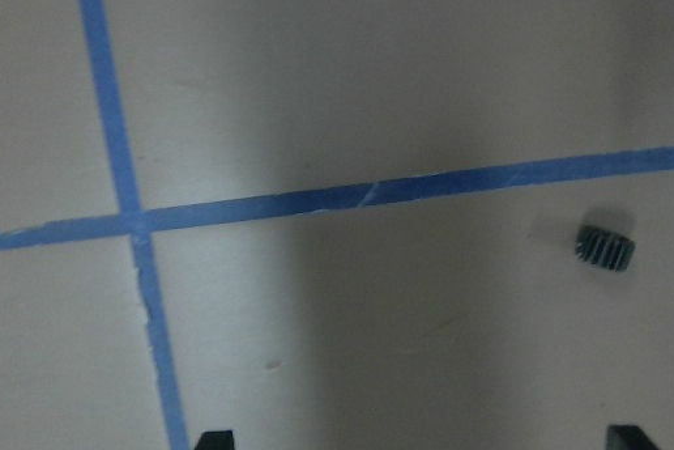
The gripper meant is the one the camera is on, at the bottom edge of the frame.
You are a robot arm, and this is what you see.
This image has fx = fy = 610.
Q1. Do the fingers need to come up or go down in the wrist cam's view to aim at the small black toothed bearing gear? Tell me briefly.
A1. Nudge it up.

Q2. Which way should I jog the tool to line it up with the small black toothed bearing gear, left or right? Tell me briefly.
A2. Looks like right.

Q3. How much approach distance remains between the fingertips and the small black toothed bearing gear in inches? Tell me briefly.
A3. About 3.9 in along the axis.

